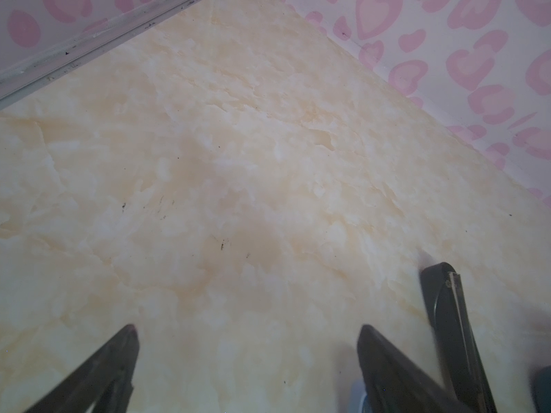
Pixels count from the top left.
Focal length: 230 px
<question>Which has the larger depth value, the point at (224, 139) or the point at (160, 306)?</question>
<answer>The point at (224, 139)</answer>
<question>How far does the point at (147, 349) sit from the point at (152, 263)?</question>
<answer>6.0 centimetres</answer>
<question>Estimate the camera's range to the point at (158, 352).</question>
<answer>16.5 centimetres</answer>
<question>Using depth, how far is the point at (61, 104) from the point at (158, 352)?</question>
<answer>23.6 centimetres</answer>
<question>Report the depth value at the point at (152, 263).</question>
<answer>18.5 centimetres</answer>
<question>Need depth of the point at (61, 104) from the camera.</question>
<answer>20.1 centimetres</answer>
